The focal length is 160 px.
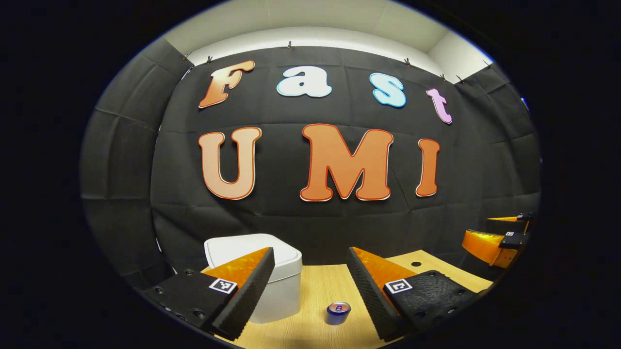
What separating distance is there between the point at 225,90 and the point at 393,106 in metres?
0.832

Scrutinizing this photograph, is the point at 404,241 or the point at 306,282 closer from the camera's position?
the point at 306,282

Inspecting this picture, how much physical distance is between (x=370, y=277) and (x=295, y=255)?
0.935ft

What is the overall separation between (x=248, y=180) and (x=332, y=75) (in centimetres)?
66.3

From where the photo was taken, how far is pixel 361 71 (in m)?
0.587

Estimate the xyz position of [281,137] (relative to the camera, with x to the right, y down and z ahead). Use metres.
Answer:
(-0.110, -0.174, 0.562)

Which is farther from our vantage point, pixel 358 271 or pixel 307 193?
pixel 307 193

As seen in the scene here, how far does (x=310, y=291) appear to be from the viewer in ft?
1.431

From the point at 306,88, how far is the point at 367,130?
0.335 meters

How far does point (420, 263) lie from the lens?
1.612 ft

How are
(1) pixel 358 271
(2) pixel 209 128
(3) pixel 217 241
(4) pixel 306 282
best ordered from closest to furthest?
(1) pixel 358 271, (3) pixel 217 241, (4) pixel 306 282, (2) pixel 209 128

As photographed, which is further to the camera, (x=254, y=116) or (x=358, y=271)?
(x=254, y=116)

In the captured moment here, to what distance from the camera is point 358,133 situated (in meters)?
0.562

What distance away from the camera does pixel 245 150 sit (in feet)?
1.836

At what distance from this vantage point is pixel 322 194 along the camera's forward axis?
0.558 meters

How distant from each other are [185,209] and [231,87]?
723 millimetres

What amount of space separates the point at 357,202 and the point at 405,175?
255 mm

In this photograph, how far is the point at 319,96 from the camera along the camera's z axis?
57.5cm

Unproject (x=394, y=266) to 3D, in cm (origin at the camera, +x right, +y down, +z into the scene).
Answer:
(6.2, 7.4, 8.5)

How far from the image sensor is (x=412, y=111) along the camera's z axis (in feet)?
1.880

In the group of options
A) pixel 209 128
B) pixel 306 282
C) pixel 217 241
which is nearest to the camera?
pixel 217 241

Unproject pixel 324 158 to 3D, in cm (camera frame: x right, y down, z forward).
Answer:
(4.9, -7.8, 55.2)

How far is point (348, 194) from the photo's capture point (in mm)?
556
